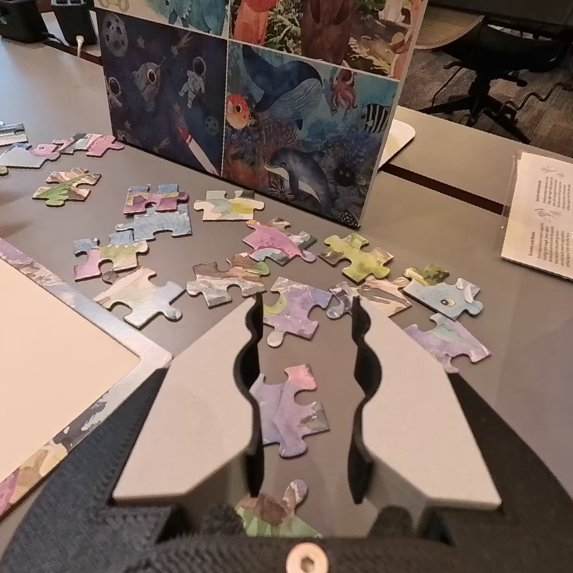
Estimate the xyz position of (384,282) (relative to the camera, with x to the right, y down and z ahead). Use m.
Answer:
(0.079, -0.002, 0.271)

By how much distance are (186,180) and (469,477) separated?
36.5 centimetres

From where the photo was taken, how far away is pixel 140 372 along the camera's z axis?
0.705 feet

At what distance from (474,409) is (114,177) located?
15.31 inches

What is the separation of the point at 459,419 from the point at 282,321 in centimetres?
17.5

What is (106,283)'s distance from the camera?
270 mm

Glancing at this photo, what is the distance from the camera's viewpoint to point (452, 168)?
0.398 m

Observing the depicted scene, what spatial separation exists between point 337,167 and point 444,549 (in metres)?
0.294

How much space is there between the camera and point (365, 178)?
295mm

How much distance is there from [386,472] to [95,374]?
204mm

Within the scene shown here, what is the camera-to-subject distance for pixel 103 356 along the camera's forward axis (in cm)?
22.2

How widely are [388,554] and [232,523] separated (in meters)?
0.026

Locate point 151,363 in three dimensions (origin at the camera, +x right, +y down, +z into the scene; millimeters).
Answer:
(-85, 51, 219)

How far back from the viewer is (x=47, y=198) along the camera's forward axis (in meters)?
0.343

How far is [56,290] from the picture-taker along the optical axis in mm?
262

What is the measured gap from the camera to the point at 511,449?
6.5cm

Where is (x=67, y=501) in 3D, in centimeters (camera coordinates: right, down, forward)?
(-3.9, 3.9, 6.0)

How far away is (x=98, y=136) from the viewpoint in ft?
1.405
